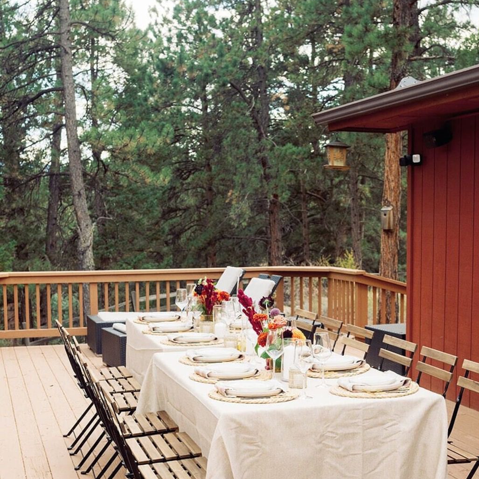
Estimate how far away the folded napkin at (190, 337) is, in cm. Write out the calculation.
Edge pixels: (169, 339), (216, 340)
Physical size ≈ 27.6 cm
Size in the image = √((216 − 169)² + (340 − 339)²) = 47 px
Focal length ≈ 780 px
Distance = focal length × physical size / size in the image = 780 × 27.6 / 47 = 458.0 cm
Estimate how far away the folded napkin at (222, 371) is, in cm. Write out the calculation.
Edge pixels: (196, 375), (257, 368)
Physical size ≈ 28.3 cm
Size in the image = √((257 − 196)² + (375 − 368)²) = 61 px
Distance = focal length × physical size / size in the image = 780 × 28.3 / 61 = 361.9 cm
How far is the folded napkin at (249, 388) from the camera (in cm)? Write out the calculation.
Edge pixels: (217, 390), (282, 388)
Physical size ≈ 27.1 cm
Size in the image = √((282 − 217)² + (390 − 388)²) = 65 px
Distance = focal length × physical size / size in the image = 780 × 27.1 / 65 = 325.2 cm
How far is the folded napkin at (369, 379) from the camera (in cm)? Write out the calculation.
Edge pixels: (340, 380), (409, 380)
Physical size ≈ 30.1 cm
Size in the image = 409 − 340 = 69 px
Distance = focal length × physical size / size in the image = 780 × 30.1 / 69 = 340.3 cm
